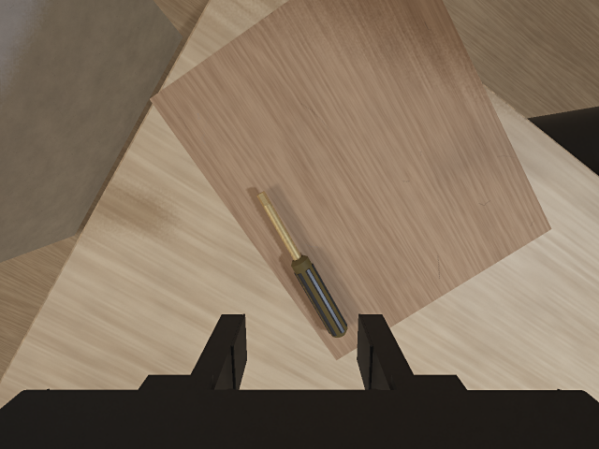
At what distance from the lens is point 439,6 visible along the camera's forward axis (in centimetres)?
23.0

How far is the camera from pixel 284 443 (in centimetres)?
5.6

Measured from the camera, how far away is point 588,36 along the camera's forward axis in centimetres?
102.9

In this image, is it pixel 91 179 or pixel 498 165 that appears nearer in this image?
pixel 498 165

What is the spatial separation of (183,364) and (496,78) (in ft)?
4.027

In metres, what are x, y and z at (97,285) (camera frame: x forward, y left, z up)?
(0.258, 0.165, -0.050)

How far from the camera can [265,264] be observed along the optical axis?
262 millimetres

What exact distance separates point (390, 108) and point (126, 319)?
274mm

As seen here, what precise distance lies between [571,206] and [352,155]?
7.57 inches

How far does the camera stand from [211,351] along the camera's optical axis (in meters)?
0.108

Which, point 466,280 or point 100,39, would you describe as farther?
point 100,39

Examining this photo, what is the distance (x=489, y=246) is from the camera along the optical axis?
26.9 centimetres

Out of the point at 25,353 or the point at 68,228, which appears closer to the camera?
the point at 25,353

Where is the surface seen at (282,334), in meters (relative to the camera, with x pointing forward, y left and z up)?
(0.276, 0.015, -0.096)

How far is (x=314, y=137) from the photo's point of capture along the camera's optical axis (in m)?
0.243

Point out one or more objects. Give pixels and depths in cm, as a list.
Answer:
- screwdriver (308, 276): 24.9 cm

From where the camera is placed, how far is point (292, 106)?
23.8cm

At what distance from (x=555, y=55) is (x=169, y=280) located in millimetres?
1361
